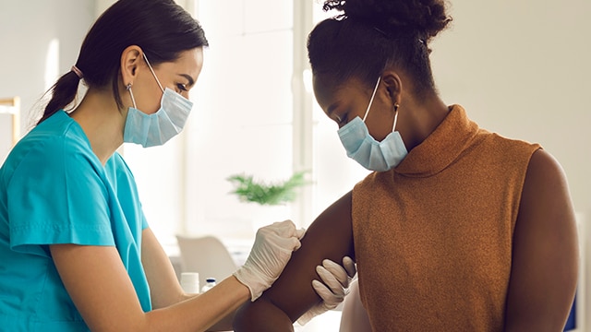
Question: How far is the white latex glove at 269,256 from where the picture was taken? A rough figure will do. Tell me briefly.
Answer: Close to 1.8 m.

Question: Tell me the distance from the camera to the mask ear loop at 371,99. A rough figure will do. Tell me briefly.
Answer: Roughly 1.7 m from the viewpoint.

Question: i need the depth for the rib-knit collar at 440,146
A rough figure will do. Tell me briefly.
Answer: Close to 1.6 m.

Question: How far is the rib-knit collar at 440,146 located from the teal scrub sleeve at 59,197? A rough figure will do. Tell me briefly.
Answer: I'd say 0.6 m.

